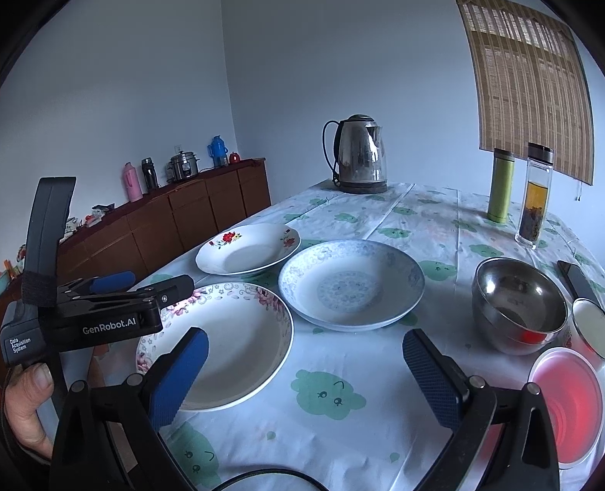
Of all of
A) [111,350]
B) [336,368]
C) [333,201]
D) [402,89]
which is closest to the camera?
[336,368]

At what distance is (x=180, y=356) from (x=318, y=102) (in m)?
2.27

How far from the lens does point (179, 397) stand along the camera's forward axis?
0.234 feet

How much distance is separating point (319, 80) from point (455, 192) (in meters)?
1.75

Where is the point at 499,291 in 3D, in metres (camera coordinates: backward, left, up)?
(-0.204, -0.234, -0.050)

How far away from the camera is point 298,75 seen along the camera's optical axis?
6.011 feet

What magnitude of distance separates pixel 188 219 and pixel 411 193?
5.969 feet

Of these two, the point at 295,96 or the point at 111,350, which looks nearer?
the point at 111,350

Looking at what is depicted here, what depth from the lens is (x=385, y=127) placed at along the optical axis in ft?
5.49

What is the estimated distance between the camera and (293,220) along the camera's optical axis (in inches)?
20.82

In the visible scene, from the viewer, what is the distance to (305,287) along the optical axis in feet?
0.98

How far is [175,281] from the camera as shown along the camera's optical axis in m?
0.16

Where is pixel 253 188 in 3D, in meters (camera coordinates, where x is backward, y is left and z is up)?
(-2.488, 0.532, 0.621)

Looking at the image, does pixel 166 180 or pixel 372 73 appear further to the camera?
pixel 166 180

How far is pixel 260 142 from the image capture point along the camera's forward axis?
246.0cm

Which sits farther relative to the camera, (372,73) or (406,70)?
(372,73)

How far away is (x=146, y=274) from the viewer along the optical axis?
5.332 ft

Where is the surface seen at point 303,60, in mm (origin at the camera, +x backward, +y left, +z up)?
(-1724, -1, 1756)

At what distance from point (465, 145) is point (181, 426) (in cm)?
203.8

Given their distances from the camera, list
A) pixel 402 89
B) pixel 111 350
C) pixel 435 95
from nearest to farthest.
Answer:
pixel 111 350
pixel 435 95
pixel 402 89

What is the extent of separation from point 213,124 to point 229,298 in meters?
2.68

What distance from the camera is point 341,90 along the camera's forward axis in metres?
1.71

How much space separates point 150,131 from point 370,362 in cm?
249.8
